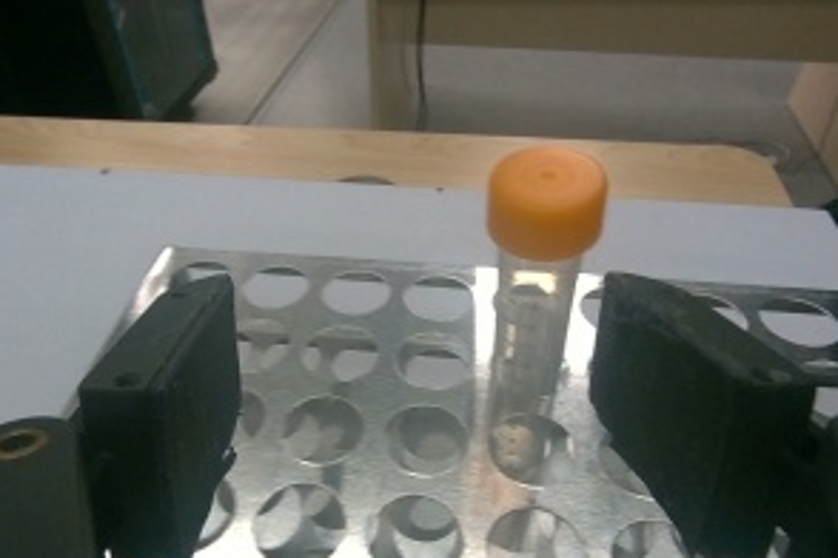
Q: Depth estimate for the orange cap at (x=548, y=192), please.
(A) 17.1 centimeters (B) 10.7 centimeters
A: B
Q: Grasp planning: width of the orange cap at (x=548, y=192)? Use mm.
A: 19 millimeters
